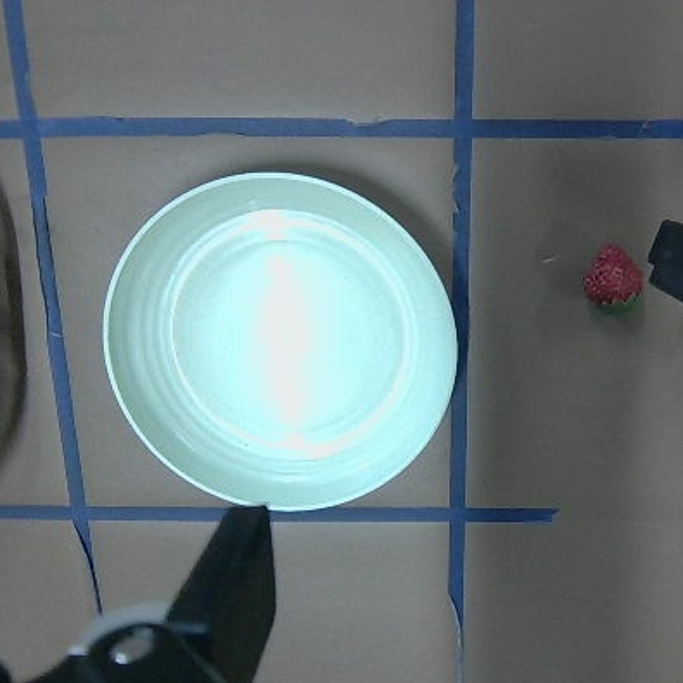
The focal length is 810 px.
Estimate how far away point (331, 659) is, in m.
0.540
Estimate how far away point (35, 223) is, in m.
0.456
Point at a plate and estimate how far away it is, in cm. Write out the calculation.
Location: (280, 331)
Opposite edges: (104, 341), (455, 341)
Size in the image = 455 − 104 = 351 px
Actual size ≈ 19.6 cm
Depth = focal length × actual size ÷ size in the image = 810 × 19.6 ÷ 351 = 45.2 cm
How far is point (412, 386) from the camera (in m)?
0.472
